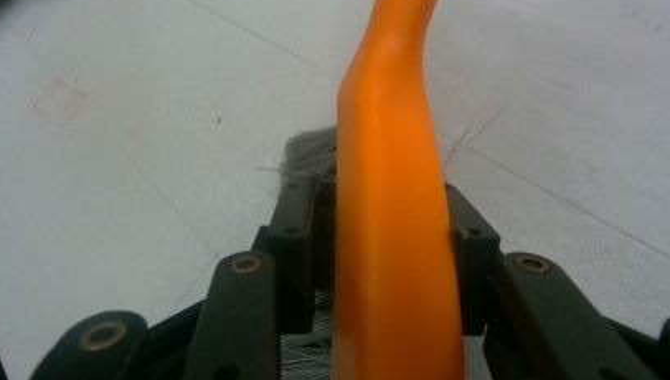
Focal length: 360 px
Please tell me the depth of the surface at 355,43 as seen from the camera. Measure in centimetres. 16.5 centimetres
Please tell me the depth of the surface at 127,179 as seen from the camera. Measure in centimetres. 18.3 centimetres
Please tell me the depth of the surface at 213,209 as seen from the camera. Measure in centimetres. 15.9 centimetres
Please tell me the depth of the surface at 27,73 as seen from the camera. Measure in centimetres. 25.1 centimetres
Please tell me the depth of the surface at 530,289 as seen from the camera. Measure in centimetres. 6.3 centimetres
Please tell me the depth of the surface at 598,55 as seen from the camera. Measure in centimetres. 12.8 centimetres
